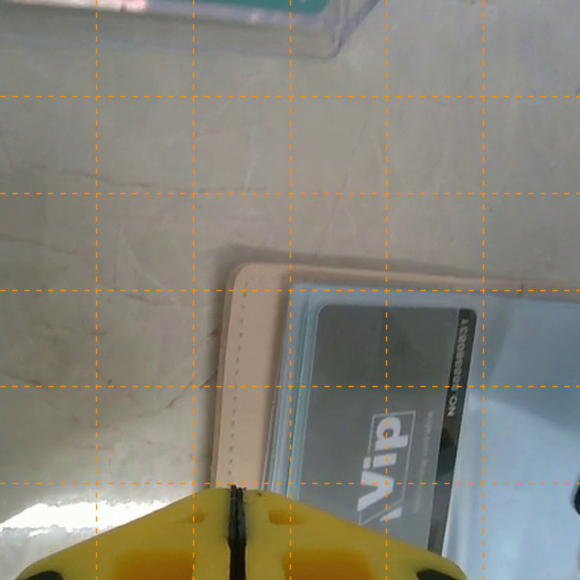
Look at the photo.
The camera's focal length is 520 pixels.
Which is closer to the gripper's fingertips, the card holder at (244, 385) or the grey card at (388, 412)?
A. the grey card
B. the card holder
B.
